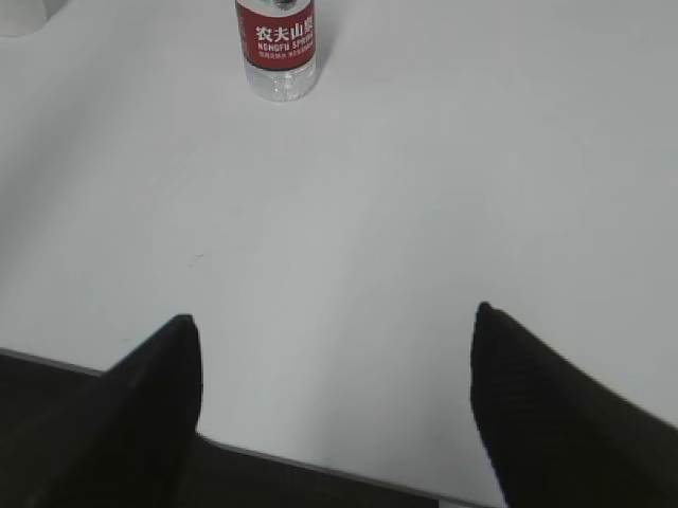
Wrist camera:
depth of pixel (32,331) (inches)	13.4
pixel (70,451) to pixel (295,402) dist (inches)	10.3
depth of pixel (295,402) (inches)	12.6
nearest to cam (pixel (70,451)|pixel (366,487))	pixel (70,451)
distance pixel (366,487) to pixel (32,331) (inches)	9.2
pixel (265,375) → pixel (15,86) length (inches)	14.4
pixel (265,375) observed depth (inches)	12.9
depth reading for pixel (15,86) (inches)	18.7
